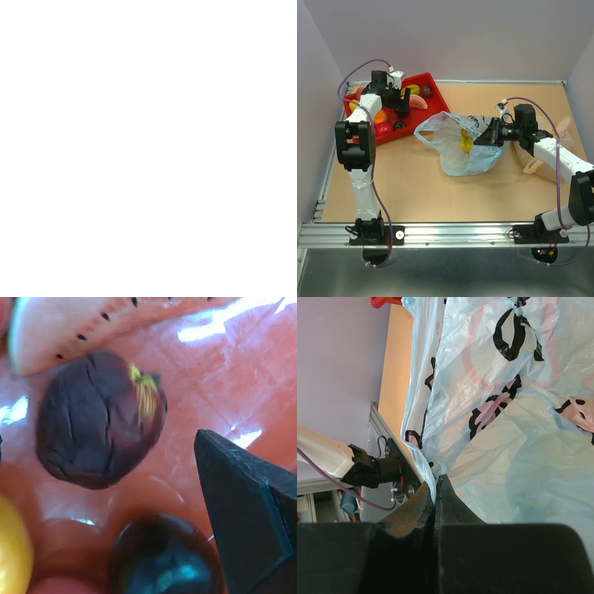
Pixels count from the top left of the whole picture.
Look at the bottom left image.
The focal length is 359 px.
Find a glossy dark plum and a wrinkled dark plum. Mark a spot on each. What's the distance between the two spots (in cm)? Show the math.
Glossy dark plum: pixel (168, 566), depth ≈ 17.5 cm
Wrinkled dark plum: pixel (100, 419), depth ≈ 15.9 cm
Difference across the image ≈ 8.0 cm
Depth difference = 17.5 - 15.9 = 1.6 cm
Distance = √(difference across the image² + depth difference²) = √(8.0² + 1.6²) = 8.2 cm
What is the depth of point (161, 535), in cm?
18.6
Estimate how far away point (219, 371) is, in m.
0.222
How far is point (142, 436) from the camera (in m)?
0.165
